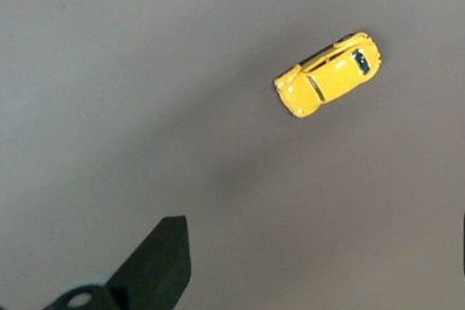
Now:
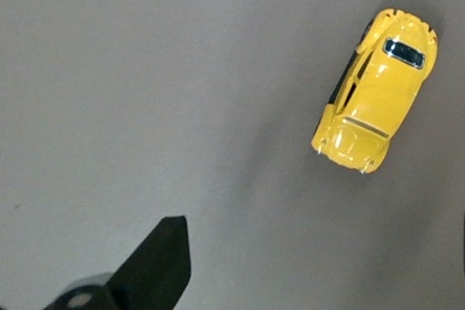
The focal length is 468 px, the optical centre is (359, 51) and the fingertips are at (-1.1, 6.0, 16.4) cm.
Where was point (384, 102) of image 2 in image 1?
[333, 82]
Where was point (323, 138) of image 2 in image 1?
[285, 81]
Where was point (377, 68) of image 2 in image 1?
[340, 61]
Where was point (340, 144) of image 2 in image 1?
[292, 91]
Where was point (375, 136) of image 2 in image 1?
[316, 97]
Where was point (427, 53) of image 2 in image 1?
[371, 69]
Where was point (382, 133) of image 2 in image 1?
[322, 97]
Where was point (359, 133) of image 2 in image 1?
[309, 89]
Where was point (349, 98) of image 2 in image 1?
[317, 68]
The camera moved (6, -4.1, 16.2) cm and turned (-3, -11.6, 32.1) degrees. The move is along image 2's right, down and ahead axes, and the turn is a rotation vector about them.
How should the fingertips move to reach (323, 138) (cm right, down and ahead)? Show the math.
Match in image 1: (285, 81)
Lens distortion: small
With the camera's turn undone = (285, 81) rotated by (3, 11.6, -32.1) degrees = (396, 66)
Disparity in x = 396 - 323 = 73 px
Pixels from centre = 396 - 359 = 37 px
Depth = (focal length · move right - pixels from centre · move ahead) / disparity = (468 · 6 - 37 · 16.2) / 73 = (2808 - 599.4) / 73 = 2208.6 / 73 = 30.3 cm
Right of the camera = (x - centre x) · depth / focal length = (323 - 359) · 30.3 / 468 = -2.3 cm
Down from the camera = (y - centre y) · depth / focal length = (138 - 51) · 30.3 / 468 = 5.6 cm
Offset = (right, down, depth) - fingertips = (-2.3, 5.6, 30.3) - (-1.1, 6.0, 16.4) = (-1.2, -0.4, 13.9) cm
Between the fingers? no
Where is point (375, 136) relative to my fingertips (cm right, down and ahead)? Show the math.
Match in image 1: (316, 97)
Lens distortion: small
With the camera's turn undone = (316, 97) rotated by (3, 11.6, -32.1) degrees = (431, 64)
Disparity in y = 64 - 136 = -72 px
Pixels from centre = 64 - 51 = 13 px
Depth = (focal length · move down - pixels from centre · move ahead) / disparity = (468 · (-4.1) - 13 · 16.2) / (-72) = (-1918.8 - 210.6) / (-72) = -2129.4 / (-72) = 29.6 cm
Right of the camera = (x - centre x) · depth / focal length = (375 - 359) · 29.6 / 468 = 1.0 cm
Down from the camera = (y - centre y) · depth / focal length = (136 - 51) · 29.6 / 468 = 5.4 cm
Offset = (right, down, depth) - fingertips = (1.0, 5.4, 29.6) - (-1.1, 6.0, 16.4) = (2.1, -0.6, 13.2) cm
Between the fingers? no
